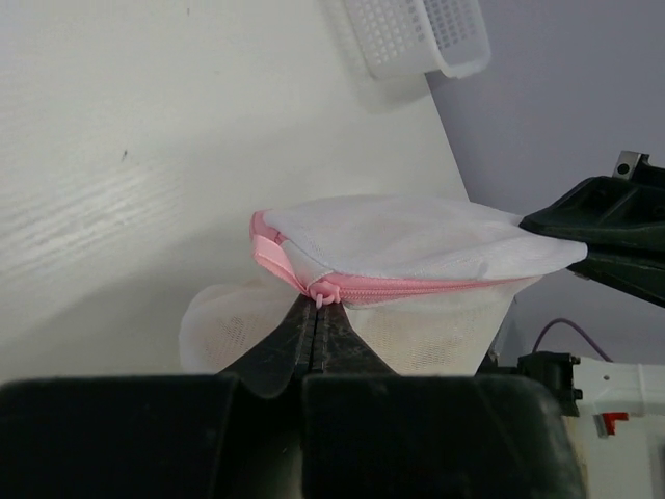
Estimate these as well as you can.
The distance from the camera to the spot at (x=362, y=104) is 0.51 m.
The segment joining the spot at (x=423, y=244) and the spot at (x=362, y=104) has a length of 0.40 m.
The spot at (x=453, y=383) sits 0.03 m from the camera.
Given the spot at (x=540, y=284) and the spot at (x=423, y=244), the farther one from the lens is the spot at (x=540, y=284).
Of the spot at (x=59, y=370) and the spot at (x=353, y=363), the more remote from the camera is the spot at (x=59, y=370).
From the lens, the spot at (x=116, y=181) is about 0.26 m away.
